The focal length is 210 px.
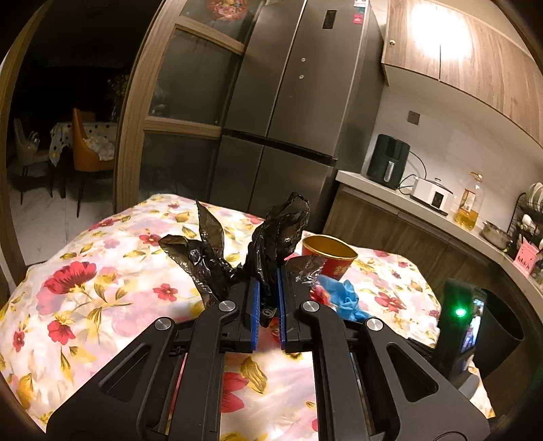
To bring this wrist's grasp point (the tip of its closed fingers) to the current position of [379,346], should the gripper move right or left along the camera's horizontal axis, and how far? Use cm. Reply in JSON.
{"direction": "right", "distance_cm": 3.5}

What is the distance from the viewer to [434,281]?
2.304ft

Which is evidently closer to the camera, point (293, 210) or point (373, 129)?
point (293, 210)

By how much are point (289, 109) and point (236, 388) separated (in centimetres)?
99.6

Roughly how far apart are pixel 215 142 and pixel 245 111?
0.320 m

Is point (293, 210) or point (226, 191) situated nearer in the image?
point (293, 210)

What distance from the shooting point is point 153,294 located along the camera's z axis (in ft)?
0.659

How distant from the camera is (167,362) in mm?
48

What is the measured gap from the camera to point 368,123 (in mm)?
1079

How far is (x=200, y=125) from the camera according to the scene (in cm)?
108.3

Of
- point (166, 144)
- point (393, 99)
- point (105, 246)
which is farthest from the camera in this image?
point (393, 99)

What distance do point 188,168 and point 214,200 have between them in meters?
0.269

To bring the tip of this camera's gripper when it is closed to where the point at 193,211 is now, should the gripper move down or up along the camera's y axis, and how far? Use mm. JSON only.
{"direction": "up", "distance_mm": 46}

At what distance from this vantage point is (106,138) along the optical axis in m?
1.354

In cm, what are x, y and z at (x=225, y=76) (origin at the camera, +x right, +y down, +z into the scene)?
(-27.9, -88.8, 107.9)

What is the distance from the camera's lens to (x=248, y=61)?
0.968 meters

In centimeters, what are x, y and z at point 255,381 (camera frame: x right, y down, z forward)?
(-1.2, 14.4, 13.7)

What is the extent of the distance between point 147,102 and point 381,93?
4.783 ft

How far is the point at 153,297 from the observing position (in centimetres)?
19.6

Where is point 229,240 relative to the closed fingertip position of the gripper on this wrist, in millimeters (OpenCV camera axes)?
(-73, 11, 246)

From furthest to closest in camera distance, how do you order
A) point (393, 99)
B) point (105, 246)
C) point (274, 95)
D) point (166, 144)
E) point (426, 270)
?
point (393, 99), point (166, 144), point (274, 95), point (426, 270), point (105, 246)

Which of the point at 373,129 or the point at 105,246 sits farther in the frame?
the point at 373,129

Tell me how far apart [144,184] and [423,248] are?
1.434m

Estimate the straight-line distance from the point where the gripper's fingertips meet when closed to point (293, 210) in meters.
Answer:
0.041

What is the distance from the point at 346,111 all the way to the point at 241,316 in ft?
2.913

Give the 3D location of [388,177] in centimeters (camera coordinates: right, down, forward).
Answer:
(66.8, -21.7, 100.8)

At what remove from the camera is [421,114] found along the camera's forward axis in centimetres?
101.5
